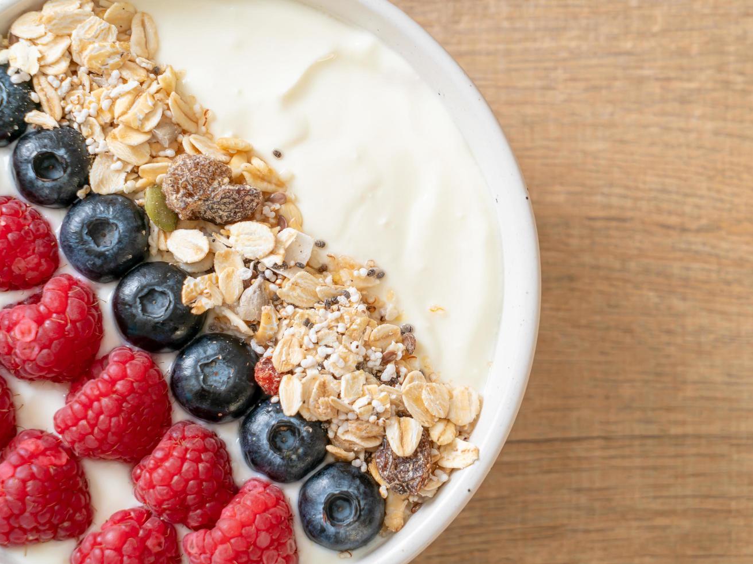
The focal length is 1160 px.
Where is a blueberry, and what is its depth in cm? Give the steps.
Position in the image: (155, 308)
Edge pixels: (134, 268), (176, 349)
Size in pixels = sqrt((176 - 134)^2 + (349 - 268)^2) = 91 px
True size: about 1.6 cm
Depth = focal length * true size / size in pixels = 1160 * 1.6 / 91 = 20.4 cm
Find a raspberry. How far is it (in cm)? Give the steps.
Position in the image: (117, 409)
Edge pixels: (75, 453), (157, 366)
Size in pixels = sqrt((157 - 75)^2 + (453 - 366)^2) = 120 px
True size: about 2.1 cm
Depth = focal length * true size / size in pixels = 1160 * 2.1 / 120 = 20.3 cm
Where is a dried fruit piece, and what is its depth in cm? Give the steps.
Position in the image: (207, 191)
Edge pixels: (166, 175), (256, 208)
Size in pixels = sqrt((256 - 166)^2 + (208 - 175)^2) = 96 px
True size: about 1.7 cm
Depth = focal length * true size / size in pixels = 1160 * 1.7 / 96 = 20.5 cm
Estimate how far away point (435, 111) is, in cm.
21.8
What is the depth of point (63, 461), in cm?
20.2
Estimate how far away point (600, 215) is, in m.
0.26
